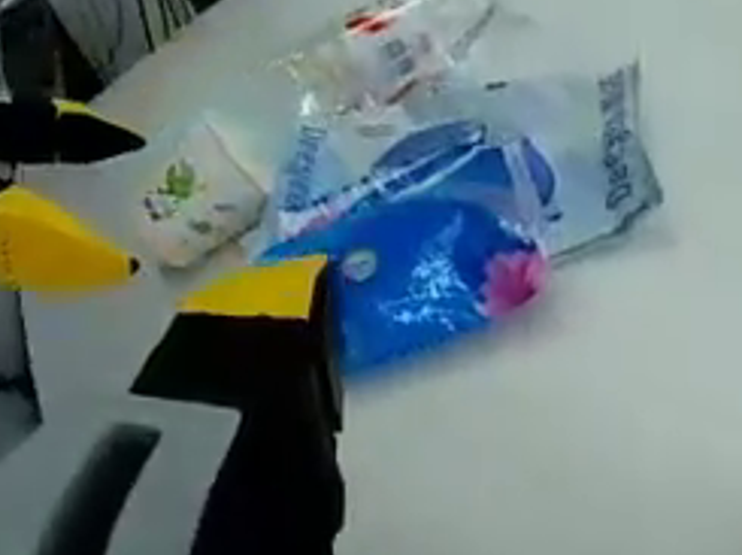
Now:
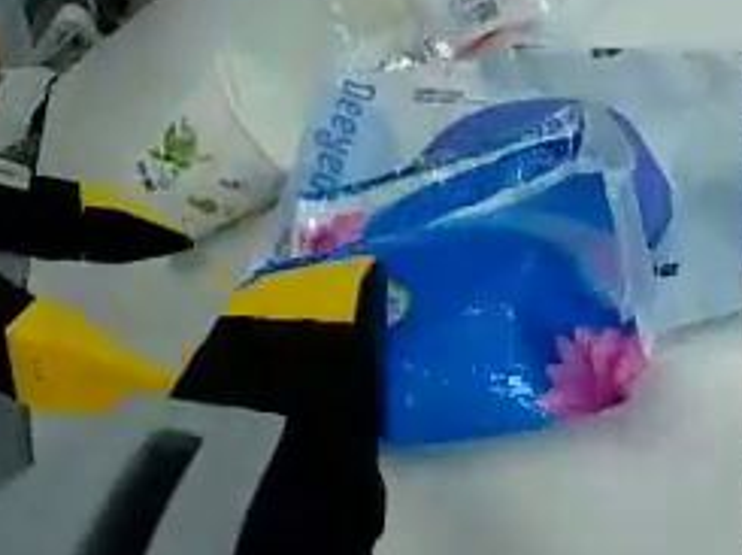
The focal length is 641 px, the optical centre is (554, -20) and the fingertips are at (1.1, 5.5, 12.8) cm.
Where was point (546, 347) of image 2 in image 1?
[476, 271]
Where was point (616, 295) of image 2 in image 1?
[519, 228]
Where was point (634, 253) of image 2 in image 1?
[529, 200]
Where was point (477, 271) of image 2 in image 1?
[421, 230]
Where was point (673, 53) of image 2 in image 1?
[545, 81]
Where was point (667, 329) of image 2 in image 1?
[558, 250]
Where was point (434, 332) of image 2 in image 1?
[395, 277]
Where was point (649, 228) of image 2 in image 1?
[540, 191]
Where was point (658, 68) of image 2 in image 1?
[535, 91]
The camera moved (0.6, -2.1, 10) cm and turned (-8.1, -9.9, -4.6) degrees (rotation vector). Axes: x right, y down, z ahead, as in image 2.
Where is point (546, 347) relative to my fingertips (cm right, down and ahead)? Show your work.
Match in image 1: (476, 271)
Lens distortion: large, but it has little effect on this depth
Corrected for the turn = (476, 271) rotated by (8.1, 9.9, 4.6) degrees = (570, 163)
Disparity in y = 163 - 347 = -184 px
Pixels from centre = 163 - (-20) = 183 px
Depth = (focal length × move down - pixels from centre × move ahead) / disparity = (641 × (-2.1) - 183 × 10) / (-184) = (-1346.1 - 1830) / (-184) = -3176.1 / (-184) = 17.3 cm
Right of the camera ≈ -0.2 cm
Down from the camera ≈ 11.2 cm
Offset = (right, down, depth) - fingertips = (-0.2, 11.2, 17.3) - (1.1, 5.5, 12.8) = (-1.3, 5.7, 4.5) cm
Between the fingers? no
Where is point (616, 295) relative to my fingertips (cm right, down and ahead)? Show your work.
Match in image 1: (519, 228)
Lens distortion: large, but it has little effect on this depth
Corrected for the turn = (519, 228) rotated by (8.1, 9.9, 4.6) degrees = (614, 130)
Disparity in y = 130 - 295 = -165 px
Pixels from centre = 130 - (-20) = 150 px
Depth = (focal length × move down - pixels from centre × move ahead) / disparity = (641 × (-2.1) - 150 × 10) / (-165) = (-1346.1 - 1500) / (-165) = -2846.1 / (-165) = 17.2 cm
Right of the camera ≈ 1.8 cm
Down from the camera ≈ 9.2 cm
Offset = (right, down, depth) - fingertips = (1.8, 9.2, 17.2) - (1.1, 5.5, 12.8) = (0.7, 3.7, 4.4) cm
Between the fingers? no
